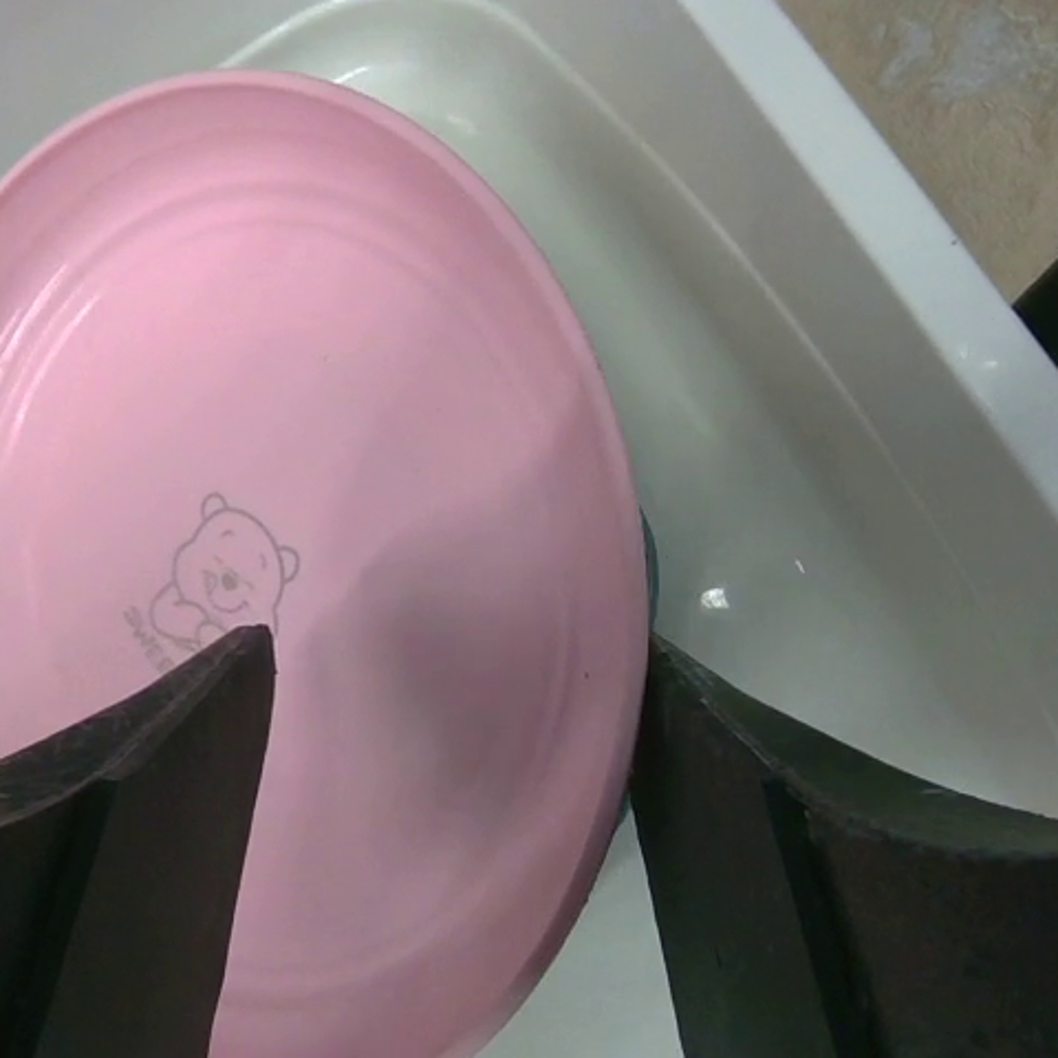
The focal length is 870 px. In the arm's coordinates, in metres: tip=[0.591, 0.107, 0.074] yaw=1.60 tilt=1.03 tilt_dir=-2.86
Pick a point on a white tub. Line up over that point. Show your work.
White tub: at (871, 287)
Where the gripper would land: (463, 645)
Error right in the image ≈ 0.067 m
Error up in the image ≈ 0.044 m
Image right, in the arm's axes = (cos(yaw), sin(yaw)) = (cos(1.60), sin(1.60)) = (-0.029, 1.000)
Image up, in the arm's axes = (-sin(yaw), cos(yaw)) = (-1.000, -0.029)
Move = error right × image right + error up × image up = 0.067 × (-0.029, 1.000) + 0.044 × (-1.000, -0.029) = (-0.046, 0.066) m
New position = tip + move = (0.591, 0.107) + (-0.046, 0.066) = (0.545, 0.173) m
Length of the move = √((-0.046)² + 0.066²) = 0.080 m
Lined up already (within 0.02 m)? 0.080 ≥ 0.02, so no
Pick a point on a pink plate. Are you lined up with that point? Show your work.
Pink plate: at (252, 530)
Where the gripper would land: (463, 645)
Error right in the image ≈ -0.048 m
Error up in the image ≈ 0.023 m
Image right, in the arm's axes = (cos(yaw), sin(yaw)) = (cos(1.60), sin(1.60)) = (-0.029, 1.000)
Image up, in the arm's axes = (-sin(yaw), cos(yaw)) = (-1.000, -0.029)
Move = error right × image right + error up × image up = -0.048 × (-0.029, 1.000) + 0.023 × (-1.000, -0.029) = (-0.022, -0.049) m
New position = tip + move = (0.591, 0.107) + (-0.022, -0.049) = (0.569, 0.058) m
Length of the move = √((-0.022)² + (-0.049)²) = 0.054 m
Lined up (within 0.02 m)? 0.054 ≥ 0.02, so no
